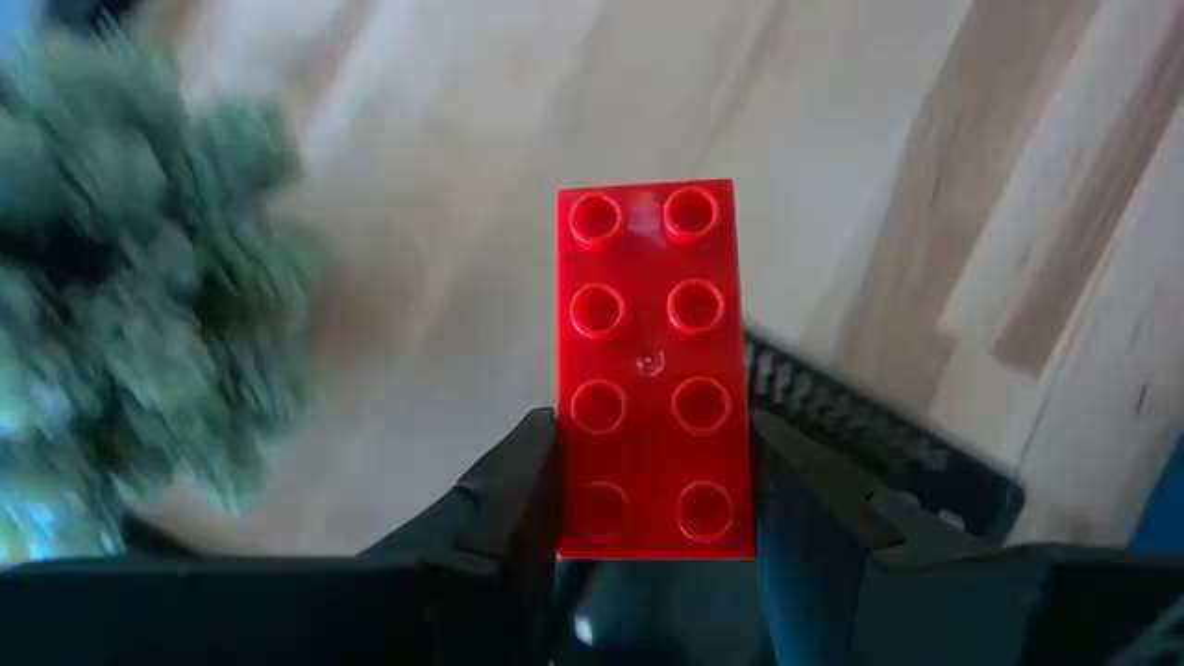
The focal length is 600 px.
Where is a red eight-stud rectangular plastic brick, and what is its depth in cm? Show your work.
Pixel: (652, 407)
Endpoints: (651, 184), (656, 558)
Span in pixels = sqrt((656 - 651)^2 + (558 - 184)^2) = 374 px
Physical span ≈ 5.9 cm
Distance = focal length * physical span / span in pixels = 600 * 5.9 / 374 = 9.5 cm
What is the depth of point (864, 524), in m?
0.066
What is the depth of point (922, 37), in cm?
24.1
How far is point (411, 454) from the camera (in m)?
0.248
